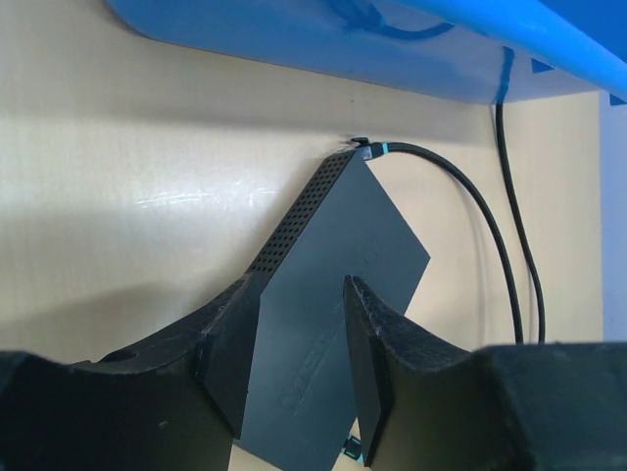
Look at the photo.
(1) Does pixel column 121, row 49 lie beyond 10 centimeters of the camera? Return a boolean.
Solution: True
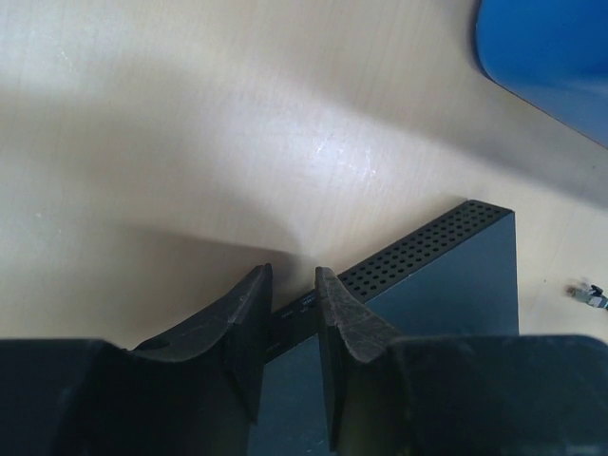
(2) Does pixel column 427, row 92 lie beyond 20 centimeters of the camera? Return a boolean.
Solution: False
